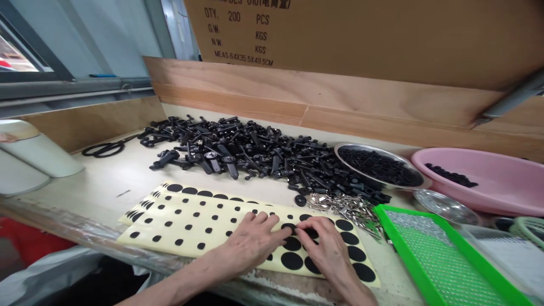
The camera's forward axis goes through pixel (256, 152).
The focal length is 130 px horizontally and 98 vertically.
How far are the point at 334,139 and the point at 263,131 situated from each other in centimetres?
30.8

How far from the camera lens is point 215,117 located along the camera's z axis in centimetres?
64.7

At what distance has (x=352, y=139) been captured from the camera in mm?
545

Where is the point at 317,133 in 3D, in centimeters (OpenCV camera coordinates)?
(26.2, -11.1, 57.3)

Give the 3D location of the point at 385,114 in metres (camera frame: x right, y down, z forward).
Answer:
(0.435, -0.170, 0.450)

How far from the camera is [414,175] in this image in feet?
1.450

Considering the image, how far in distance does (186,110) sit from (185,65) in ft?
0.787

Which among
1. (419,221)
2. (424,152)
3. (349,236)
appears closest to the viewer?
(349,236)

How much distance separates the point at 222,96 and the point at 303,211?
0.627 metres

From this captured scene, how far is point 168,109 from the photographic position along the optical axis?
0.689 metres

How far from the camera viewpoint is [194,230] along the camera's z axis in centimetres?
27.0

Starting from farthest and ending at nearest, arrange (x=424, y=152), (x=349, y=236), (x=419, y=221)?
(x=424, y=152), (x=419, y=221), (x=349, y=236)

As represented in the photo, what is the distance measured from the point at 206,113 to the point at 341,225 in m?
0.740

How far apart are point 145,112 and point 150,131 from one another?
128 millimetres

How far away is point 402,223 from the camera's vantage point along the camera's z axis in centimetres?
32.9

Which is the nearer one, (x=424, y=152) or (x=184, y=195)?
(x=184, y=195)

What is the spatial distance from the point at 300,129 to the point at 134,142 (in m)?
0.682

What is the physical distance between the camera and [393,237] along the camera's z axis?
0.289m

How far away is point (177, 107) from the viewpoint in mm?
670

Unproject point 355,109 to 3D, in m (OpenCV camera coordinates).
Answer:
(0.350, -0.202, 0.469)

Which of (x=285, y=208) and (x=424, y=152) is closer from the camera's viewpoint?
(x=285, y=208)

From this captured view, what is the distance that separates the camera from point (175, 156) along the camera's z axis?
0.439 metres

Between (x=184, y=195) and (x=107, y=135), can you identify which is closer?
(x=184, y=195)
